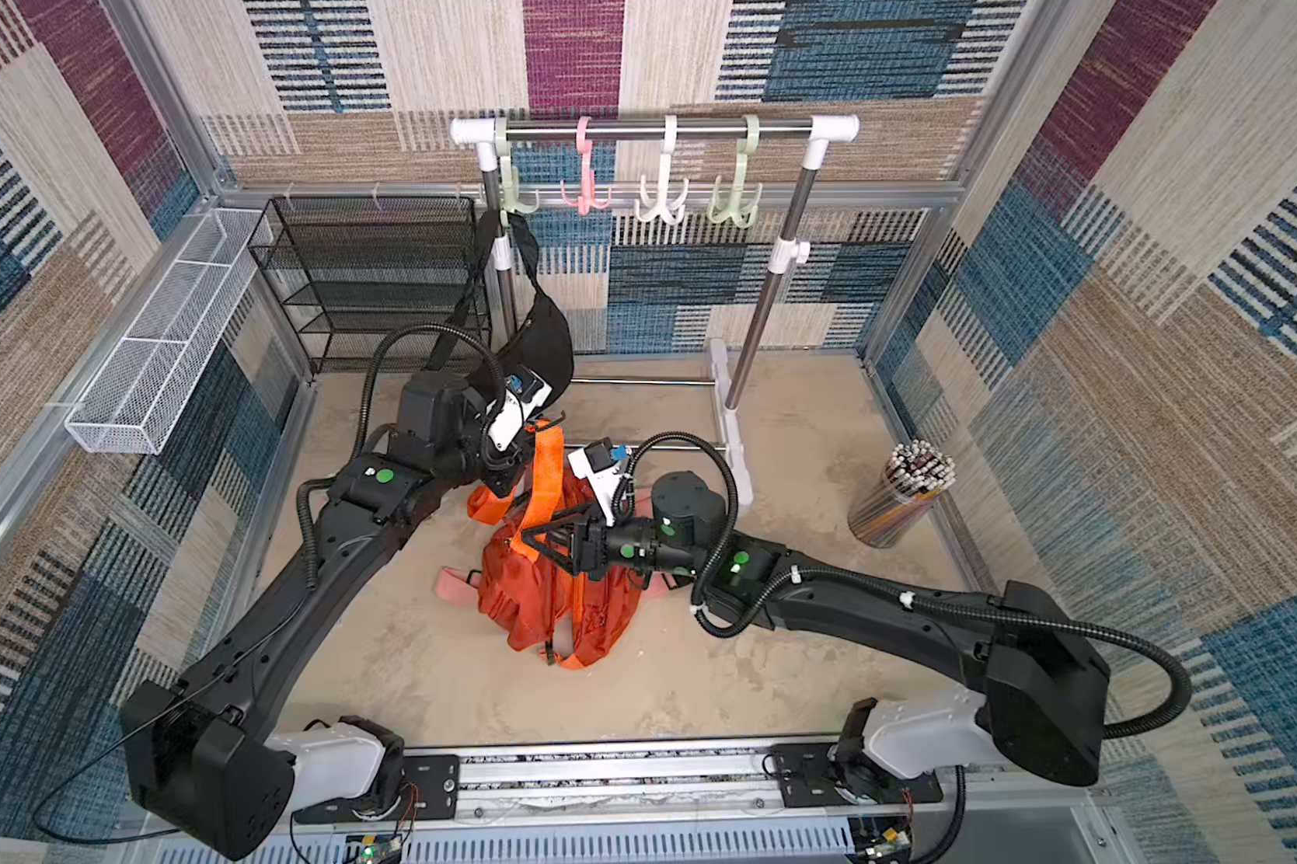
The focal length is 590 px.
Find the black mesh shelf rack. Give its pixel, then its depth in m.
(339, 273), 1.105 m
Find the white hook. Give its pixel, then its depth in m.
(675, 206), 0.779 m
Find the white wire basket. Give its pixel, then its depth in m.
(210, 258), 0.907 m
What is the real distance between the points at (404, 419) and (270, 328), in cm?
72.8
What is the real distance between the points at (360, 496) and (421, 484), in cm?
5.4
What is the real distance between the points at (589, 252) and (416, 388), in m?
0.616
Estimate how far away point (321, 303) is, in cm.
111.9
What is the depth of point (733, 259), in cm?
109.9
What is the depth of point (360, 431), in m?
0.612
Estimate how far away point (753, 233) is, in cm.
105.3
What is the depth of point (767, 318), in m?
0.900
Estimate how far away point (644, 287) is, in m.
1.143
